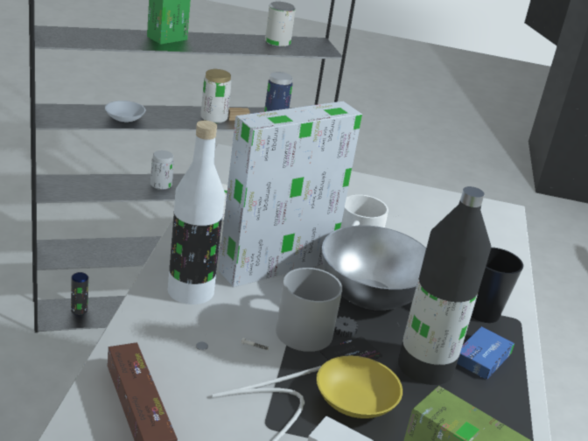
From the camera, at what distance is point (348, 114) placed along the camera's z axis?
4.718 ft

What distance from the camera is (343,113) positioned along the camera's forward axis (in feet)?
4.718

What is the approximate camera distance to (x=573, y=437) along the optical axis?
2621mm

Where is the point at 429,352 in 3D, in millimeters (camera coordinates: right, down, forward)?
(200, 194, 1304)

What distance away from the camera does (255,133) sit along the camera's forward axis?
1341 millimetres

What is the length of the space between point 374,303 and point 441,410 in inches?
17.89

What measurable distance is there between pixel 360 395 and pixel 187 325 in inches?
11.51

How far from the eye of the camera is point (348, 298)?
144.7 cm

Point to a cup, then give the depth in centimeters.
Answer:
(496, 284), 144.3 centimeters

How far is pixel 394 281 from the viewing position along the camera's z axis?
154.7cm

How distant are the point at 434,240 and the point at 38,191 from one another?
158.3 cm

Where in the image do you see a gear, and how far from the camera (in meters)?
(346, 326), 1.412 meters

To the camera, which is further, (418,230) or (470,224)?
(418,230)

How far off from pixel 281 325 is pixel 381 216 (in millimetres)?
337

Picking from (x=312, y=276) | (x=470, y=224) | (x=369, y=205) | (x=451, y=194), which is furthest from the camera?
(x=451, y=194)

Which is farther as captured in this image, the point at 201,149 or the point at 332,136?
the point at 332,136

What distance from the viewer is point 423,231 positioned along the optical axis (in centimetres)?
173.3

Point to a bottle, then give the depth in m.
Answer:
(197, 224), 1.349 m

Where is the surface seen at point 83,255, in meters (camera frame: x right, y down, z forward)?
(-0.636, 0.104, 2.676)

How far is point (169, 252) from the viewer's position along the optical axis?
1.546m
